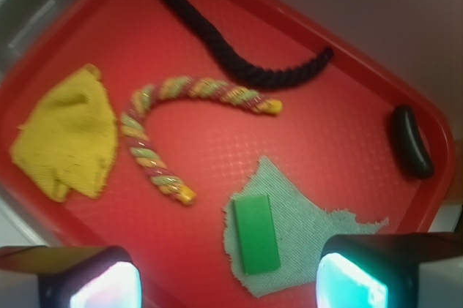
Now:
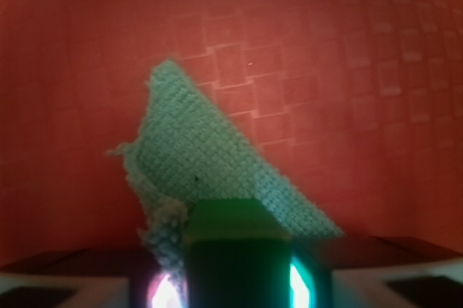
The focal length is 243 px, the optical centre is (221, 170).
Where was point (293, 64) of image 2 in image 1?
[297, 152]
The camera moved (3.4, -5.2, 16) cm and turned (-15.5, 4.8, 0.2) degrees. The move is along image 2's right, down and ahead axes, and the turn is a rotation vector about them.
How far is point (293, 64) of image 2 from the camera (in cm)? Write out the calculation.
Match in image 1: (297, 152)
Lens distortion: small
With the camera's turn undone = (297, 152) rotated by (15.5, -4.8, -0.2) degrees = (279, 84)
Parallax in y = 84 - 64 = 20 px
Pixels from centre = 84 - 170 = -86 px
Depth = (focal length * move down - pixels from centre * move ahead) / parallax = (243 * (-5.2) - (-86) * 16) / 20 = (-1263.6 - (-1376)) / 20 = 112.4 / 20 = 5.6 cm
